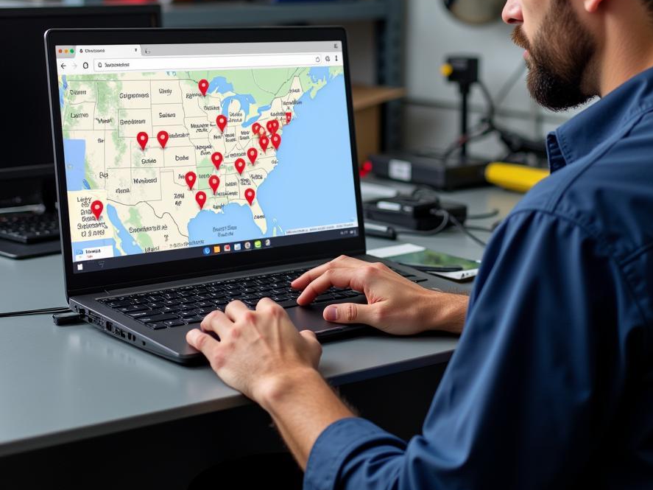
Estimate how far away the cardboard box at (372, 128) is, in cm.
248.0
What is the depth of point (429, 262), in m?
1.476
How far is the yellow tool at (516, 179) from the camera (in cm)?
196.9
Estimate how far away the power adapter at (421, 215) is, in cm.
171.0
